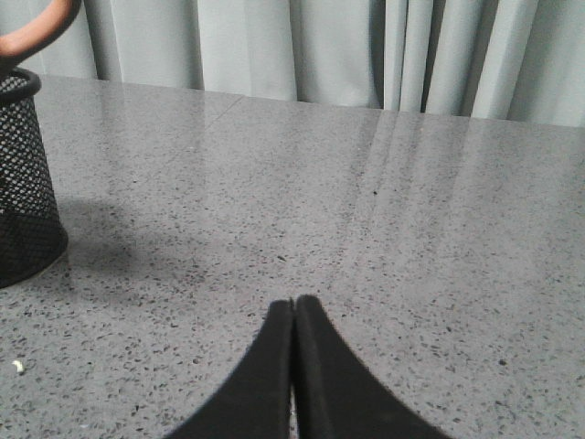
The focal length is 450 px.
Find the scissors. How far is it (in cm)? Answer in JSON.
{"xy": [35, 36], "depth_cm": 18.9}
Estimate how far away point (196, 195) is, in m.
0.34
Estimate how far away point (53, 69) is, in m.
0.64
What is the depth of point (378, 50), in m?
0.61
